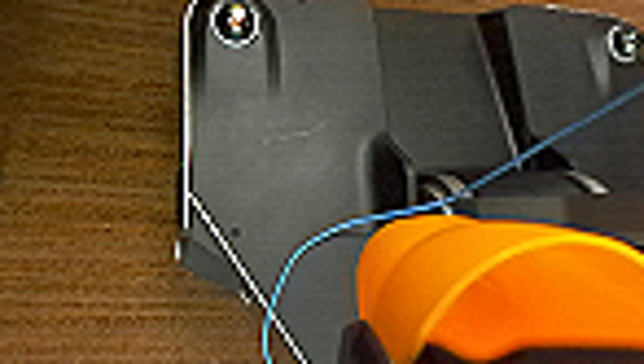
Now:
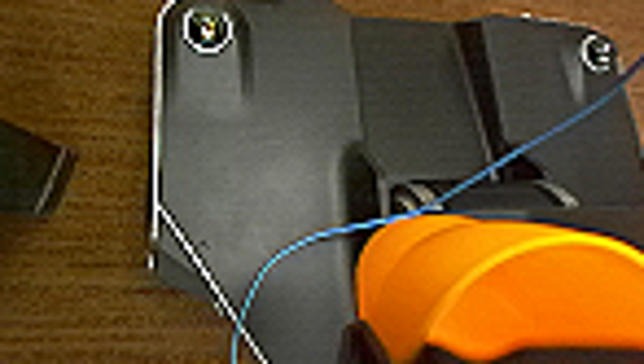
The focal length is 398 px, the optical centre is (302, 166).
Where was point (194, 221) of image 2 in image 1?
[225, 209]
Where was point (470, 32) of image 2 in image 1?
[493, 24]
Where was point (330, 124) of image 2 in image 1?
[356, 116]
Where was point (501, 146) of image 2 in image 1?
[527, 138]
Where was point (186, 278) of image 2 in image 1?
[216, 265]
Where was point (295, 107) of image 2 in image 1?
[321, 99]
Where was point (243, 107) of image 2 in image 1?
[270, 99]
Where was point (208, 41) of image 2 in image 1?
[235, 36]
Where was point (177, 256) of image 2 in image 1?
[207, 243]
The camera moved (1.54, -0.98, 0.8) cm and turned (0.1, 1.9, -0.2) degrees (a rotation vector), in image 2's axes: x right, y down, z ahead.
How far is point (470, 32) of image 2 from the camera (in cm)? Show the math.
Same point in image 1: (493, 24)
Lens distortion: small
Corrected for the turn = (493, 24) rotated by (-0.1, -1.9, 0.2) degrees = (477, 28)
Shift in x = 477 - 470 = 7 px, too small to triangulate
Depth by eye: about 55.9 cm
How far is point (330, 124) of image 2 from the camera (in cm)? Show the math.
Same point in image 1: (356, 116)
Lens distortion: small
Corrected for the turn = (356, 116) rotated by (-0.1, -1.9, 0.2) degrees = (343, 117)
Shift in x = 343 - 330 = 13 px
Pixels from centre = 343 - 302 = 41 px
Depth = (focal length * move right - pixels from centre * move ahead) / shift = (398 * 1.54 - 41 * 0.8) / 13 = (612.92 - 32.8) / 13 = 580.12 / 13 = 44.6 cm
